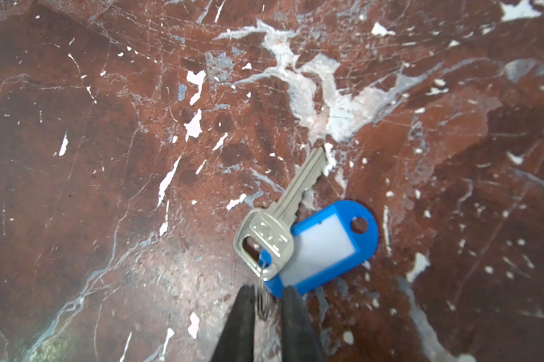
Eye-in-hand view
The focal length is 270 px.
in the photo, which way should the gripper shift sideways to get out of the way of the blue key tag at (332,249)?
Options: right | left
left
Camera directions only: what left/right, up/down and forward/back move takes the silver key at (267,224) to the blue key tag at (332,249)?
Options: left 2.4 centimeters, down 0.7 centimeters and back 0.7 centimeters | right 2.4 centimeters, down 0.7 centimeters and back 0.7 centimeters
right 2.4 centimeters, down 0.7 centimeters and back 0.7 centimeters
